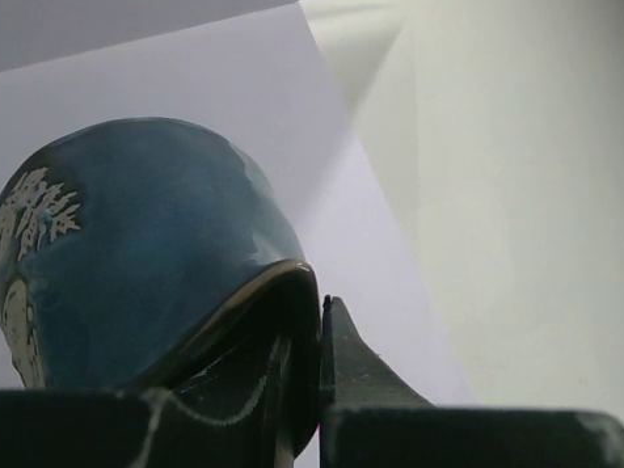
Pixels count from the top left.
Which is nearer to the camera, would you say: the point at x=454, y=173 or the point at x=78, y=320? point at x=78, y=320
camera to the point at x=392, y=76 distance pls
In inches, please. Number only. 40.3
Tell me the distance from the viewpoint to the point at x=523, y=142. In inches, please. Number only. 43.6
how far away is the point at x=392, y=104 from the camera in this shot
In inches, please. Number only. 39.7
What's the range from the camera to the point at x=472, y=295, in inches? Number only. 38.3
Give the depth of the point at x=236, y=33 relative to the camera. In inches, please. Number only. 33.6
What is the direct line distance between the point at x=454, y=173 and the point at x=392, y=76, in inches? Number only. 9.1
What is the Euclidean distance between the point at x=472, y=295 and the point at x=523, y=142, in inches? Number only. 15.0
